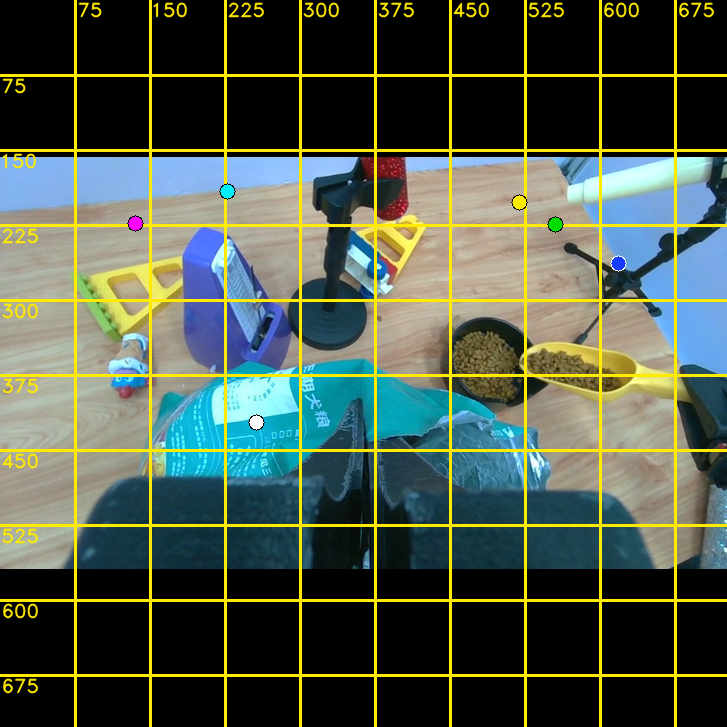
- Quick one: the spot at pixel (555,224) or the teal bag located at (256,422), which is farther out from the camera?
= spot at pixel (555,224)
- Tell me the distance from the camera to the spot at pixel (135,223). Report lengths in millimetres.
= 531
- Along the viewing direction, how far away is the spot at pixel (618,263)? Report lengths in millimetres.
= 670
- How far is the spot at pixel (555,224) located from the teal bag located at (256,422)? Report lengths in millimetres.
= 696
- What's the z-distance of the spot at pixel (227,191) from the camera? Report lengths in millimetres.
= 579
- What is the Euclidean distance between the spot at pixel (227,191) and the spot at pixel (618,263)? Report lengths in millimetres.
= 689
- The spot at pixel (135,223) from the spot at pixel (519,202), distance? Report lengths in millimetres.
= 641
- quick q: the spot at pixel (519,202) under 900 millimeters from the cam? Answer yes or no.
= yes
